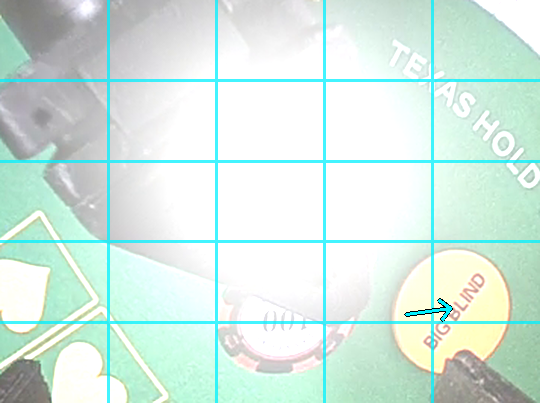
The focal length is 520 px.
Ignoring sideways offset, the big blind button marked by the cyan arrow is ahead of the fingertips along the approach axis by 2.7 inches.
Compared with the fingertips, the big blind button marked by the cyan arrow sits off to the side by 3.1 inches right.
